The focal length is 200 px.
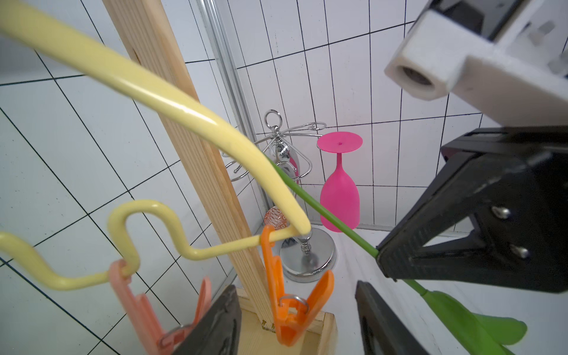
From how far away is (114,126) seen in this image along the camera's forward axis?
30.2cm

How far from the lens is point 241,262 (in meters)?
0.286

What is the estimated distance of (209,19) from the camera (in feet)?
1.470

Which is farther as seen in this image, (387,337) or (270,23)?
(270,23)

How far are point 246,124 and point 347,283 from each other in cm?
44.6

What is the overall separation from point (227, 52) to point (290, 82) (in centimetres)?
16.9

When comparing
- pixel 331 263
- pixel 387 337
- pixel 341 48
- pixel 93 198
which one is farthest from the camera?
pixel 331 263

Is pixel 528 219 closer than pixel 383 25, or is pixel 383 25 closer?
pixel 528 219

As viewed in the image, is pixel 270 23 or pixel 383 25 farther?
pixel 270 23

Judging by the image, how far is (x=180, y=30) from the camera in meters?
0.393

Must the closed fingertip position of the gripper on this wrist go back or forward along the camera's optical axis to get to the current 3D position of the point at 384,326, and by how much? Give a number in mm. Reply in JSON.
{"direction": "back", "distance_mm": 29}

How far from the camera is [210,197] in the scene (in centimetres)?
23.6

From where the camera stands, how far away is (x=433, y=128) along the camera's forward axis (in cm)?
43.1

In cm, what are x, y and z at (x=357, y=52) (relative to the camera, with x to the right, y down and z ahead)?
(13.2, -24.2, 41.0)

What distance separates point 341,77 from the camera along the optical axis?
0.442m

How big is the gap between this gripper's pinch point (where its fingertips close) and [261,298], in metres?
0.263

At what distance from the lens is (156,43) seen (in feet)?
0.526

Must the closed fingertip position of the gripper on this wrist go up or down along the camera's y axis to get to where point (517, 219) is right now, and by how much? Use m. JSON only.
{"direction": "up", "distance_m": 0.033}

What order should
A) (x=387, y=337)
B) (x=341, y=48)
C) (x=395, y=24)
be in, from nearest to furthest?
(x=387, y=337) < (x=395, y=24) < (x=341, y=48)

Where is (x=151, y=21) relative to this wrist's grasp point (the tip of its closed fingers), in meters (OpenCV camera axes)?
(-0.109, -0.163, 0.058)

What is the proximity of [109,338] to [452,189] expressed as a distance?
46.2 cm

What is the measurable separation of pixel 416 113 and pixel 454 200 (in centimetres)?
40.3

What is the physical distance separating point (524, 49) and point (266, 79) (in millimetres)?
489

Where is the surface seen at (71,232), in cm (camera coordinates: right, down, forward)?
(-29.3, 6.7, 26.2)

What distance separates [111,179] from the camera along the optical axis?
0.986 ft

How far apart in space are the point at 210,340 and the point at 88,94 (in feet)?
1.206

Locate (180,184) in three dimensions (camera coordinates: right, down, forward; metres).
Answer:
(-0.229, 0.012, 0.402)
